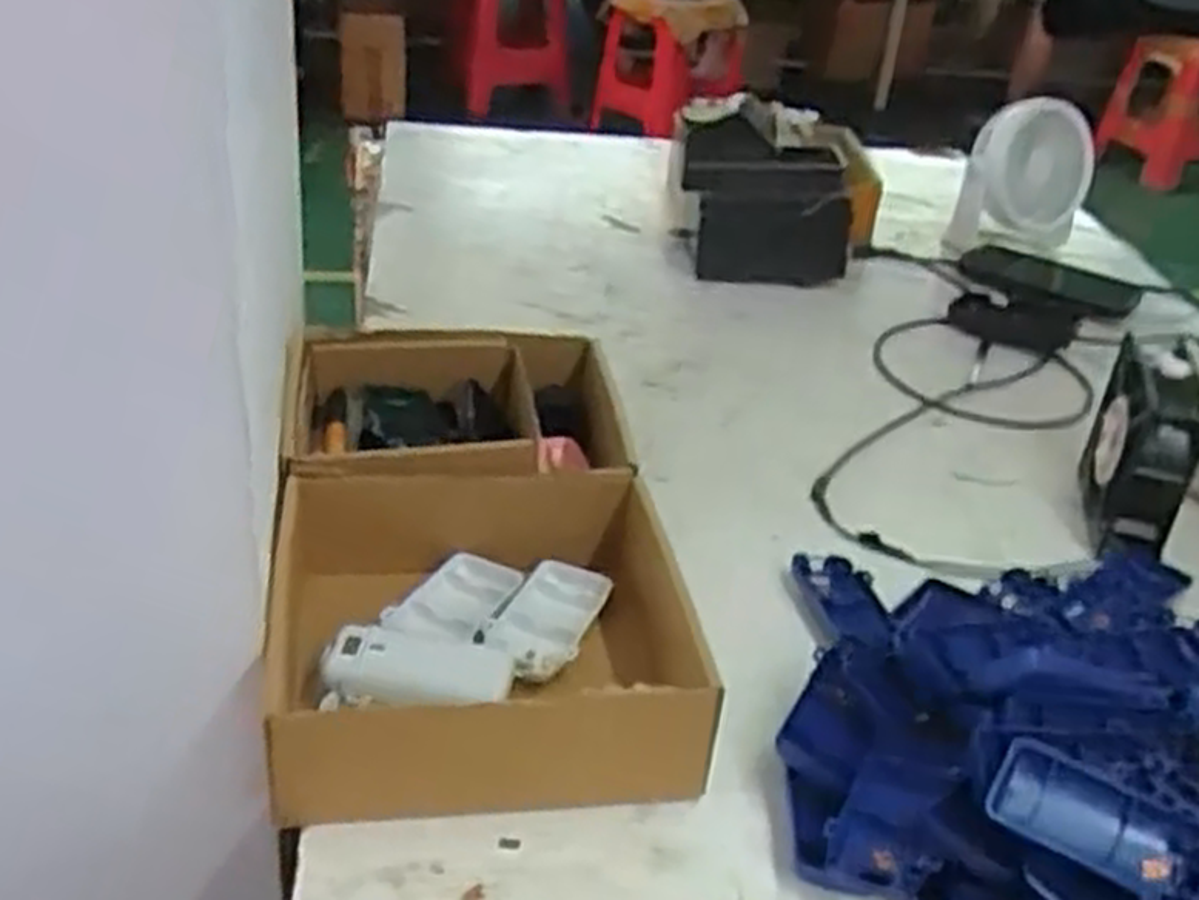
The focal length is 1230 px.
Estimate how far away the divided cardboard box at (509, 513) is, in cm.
72.4
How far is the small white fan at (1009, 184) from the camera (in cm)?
133.1
